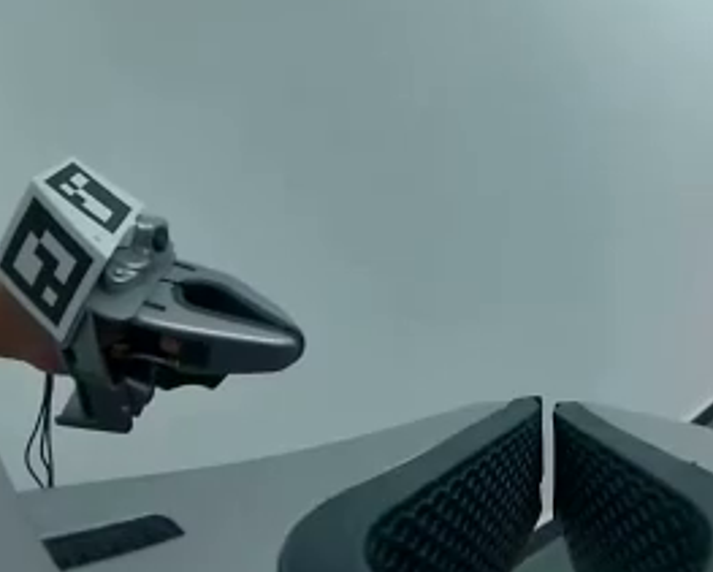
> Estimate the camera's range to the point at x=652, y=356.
~93.0 cm
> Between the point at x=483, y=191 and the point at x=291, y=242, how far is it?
~34.3 cm
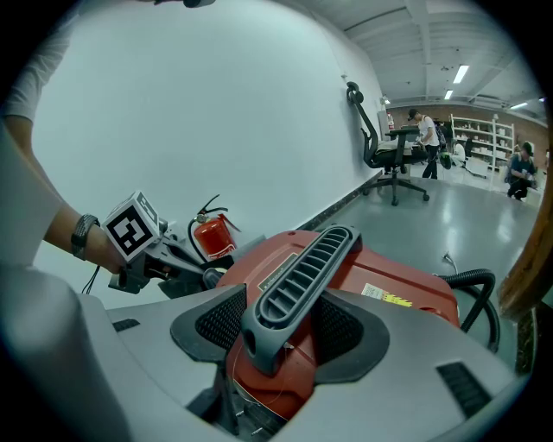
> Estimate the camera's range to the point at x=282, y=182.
~73.0 cm
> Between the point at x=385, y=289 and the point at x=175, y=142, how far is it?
~71.9 cm
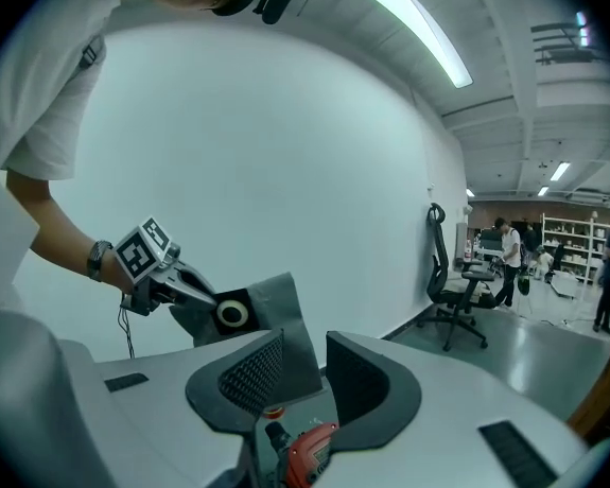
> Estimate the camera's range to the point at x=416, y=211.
~113.6 cm
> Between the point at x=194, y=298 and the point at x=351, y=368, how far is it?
~26.1 cm
